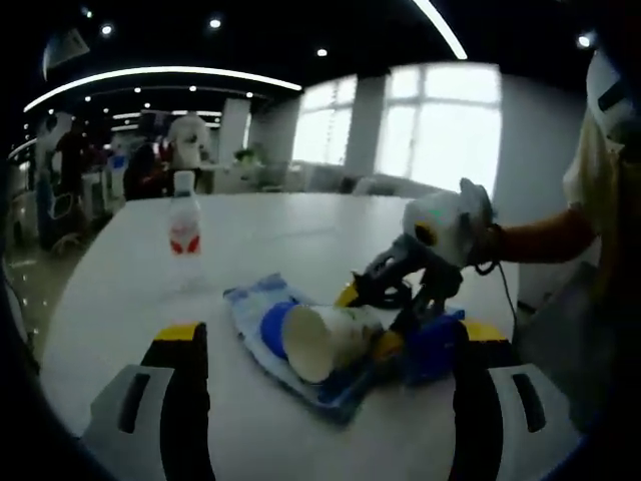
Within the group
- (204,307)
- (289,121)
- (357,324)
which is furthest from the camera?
(289,121)

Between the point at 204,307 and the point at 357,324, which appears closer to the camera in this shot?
the point at 357,324

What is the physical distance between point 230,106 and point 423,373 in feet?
18.907

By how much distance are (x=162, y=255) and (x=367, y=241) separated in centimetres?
52.3

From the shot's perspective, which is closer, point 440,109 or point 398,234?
point 398,234

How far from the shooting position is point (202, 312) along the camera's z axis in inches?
9.21

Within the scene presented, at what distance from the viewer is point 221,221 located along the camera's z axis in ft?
1.886

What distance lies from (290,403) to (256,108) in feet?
20.549

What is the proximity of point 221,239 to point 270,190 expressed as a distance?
92.14 inches

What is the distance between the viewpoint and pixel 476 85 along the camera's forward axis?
1.580 meters

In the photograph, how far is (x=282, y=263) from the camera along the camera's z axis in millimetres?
407

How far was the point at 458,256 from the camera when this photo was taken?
161 millimetres

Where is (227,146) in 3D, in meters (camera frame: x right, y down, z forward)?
(-2.529, -2.194, 4.570)

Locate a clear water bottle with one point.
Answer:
(184,225)

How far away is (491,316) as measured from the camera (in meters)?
0.299

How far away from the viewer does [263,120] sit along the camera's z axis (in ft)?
16.817

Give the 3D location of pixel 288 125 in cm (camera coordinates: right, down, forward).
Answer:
(-92.2, -250.3, 438.9)

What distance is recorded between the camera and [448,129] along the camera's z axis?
6.657 feet
